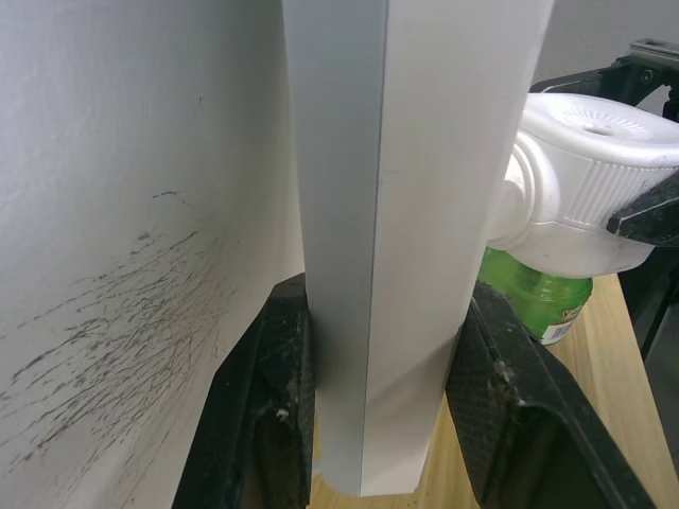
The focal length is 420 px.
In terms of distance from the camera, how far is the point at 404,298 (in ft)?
0.222

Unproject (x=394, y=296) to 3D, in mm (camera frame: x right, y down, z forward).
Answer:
(9, 7, 67)

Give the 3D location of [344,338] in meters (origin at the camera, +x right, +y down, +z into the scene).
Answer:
(0.001, 0.015, 0.074)

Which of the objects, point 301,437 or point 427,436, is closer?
point 301,437

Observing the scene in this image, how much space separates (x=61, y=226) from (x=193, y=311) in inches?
1.76

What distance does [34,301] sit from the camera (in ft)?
0.209

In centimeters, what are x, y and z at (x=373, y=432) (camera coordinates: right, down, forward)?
(0.7, 3.9, 9.1)

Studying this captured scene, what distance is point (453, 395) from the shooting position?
81 millimetres

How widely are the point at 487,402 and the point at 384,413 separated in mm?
28

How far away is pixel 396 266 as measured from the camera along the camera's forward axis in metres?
0.064

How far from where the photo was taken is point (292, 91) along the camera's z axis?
56 millimetres

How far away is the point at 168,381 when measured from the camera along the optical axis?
10.2cm

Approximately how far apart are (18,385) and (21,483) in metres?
0.019

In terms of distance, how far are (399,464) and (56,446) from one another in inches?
2.90

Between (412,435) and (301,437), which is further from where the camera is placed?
(412,435)

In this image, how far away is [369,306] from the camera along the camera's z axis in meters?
0.068

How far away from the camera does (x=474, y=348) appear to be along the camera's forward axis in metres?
0.069

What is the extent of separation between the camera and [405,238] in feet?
0.203

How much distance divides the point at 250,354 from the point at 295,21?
0.048 metres

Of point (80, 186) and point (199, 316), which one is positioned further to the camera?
point (199, 316)

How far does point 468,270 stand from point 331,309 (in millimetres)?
23
